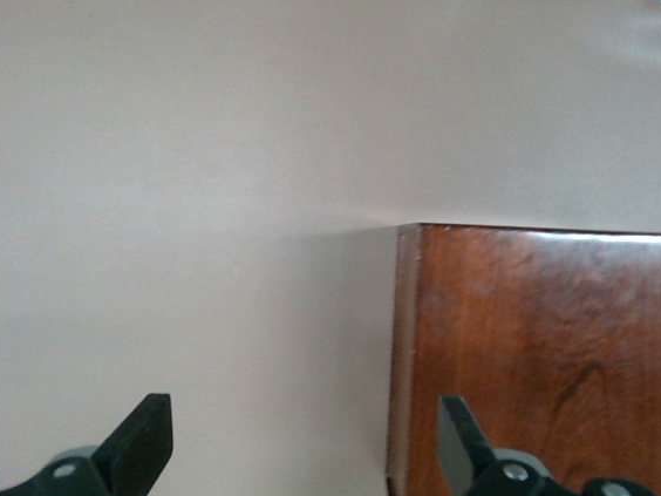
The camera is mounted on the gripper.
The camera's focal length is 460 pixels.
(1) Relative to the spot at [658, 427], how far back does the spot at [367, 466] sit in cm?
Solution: 23.1 cm.
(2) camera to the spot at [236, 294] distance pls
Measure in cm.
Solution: 62.2 cm.
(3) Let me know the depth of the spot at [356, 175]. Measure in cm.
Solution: 60.6 cm.
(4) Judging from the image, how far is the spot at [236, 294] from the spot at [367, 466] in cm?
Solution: 29.5 cm.
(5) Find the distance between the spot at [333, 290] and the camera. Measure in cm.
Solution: 61.3 cm.
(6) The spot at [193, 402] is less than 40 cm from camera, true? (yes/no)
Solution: No.
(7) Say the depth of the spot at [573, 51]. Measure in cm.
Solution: 58.4 cm.
